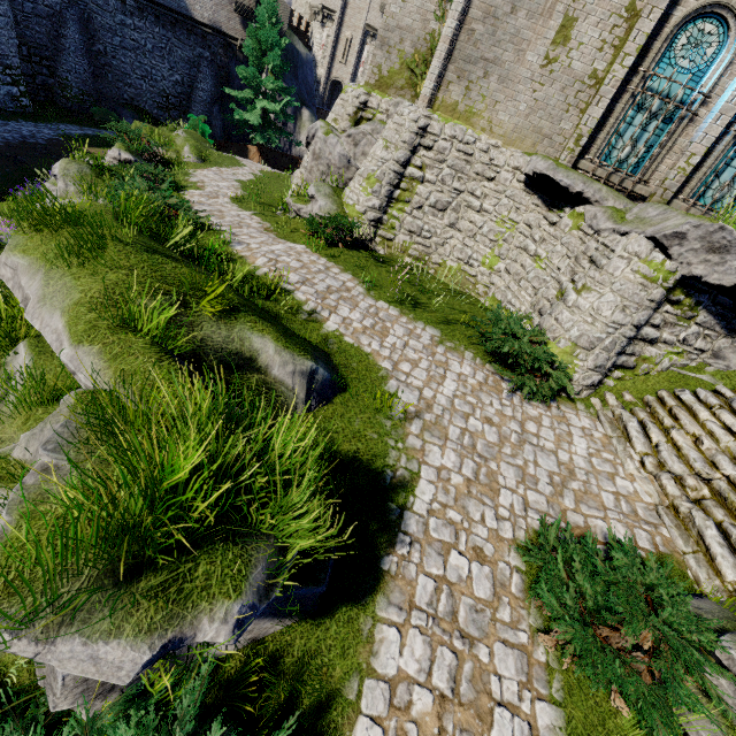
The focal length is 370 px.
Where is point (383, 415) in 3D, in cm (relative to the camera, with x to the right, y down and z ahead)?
(26, 81, 625)

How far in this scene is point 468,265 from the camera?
12453 millimetres

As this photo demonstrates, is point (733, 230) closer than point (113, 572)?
No

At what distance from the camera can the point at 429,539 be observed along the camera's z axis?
4785 mm

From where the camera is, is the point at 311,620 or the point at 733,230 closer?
the point at 311,620

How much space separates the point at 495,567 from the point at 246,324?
4.70 metres

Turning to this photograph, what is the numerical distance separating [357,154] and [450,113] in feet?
12.2

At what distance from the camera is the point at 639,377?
895cm

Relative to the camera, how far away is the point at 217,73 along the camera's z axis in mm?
27953

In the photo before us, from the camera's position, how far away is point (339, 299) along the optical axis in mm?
8656

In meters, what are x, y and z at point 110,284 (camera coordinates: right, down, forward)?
(-3.14, -1.02, 4.49)

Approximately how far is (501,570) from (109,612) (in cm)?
445

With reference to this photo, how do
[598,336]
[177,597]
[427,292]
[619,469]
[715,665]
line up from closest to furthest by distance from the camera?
[177,597] < [715,665] < [619,469] < [598,336] < [427,292]

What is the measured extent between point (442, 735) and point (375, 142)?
15.6m

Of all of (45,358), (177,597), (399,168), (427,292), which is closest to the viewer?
(177,597)

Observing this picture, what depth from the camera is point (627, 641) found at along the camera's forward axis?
418cm

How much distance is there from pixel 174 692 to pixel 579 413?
329 inches

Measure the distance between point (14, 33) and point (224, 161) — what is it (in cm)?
1557

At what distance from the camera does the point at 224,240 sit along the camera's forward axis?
31.9 feet

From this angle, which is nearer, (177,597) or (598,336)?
(177,597)

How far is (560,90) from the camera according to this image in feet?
35.6

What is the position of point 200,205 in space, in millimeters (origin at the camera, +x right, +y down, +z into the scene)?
(-5723, -5565, 12586)

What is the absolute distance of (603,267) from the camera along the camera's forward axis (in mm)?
8289
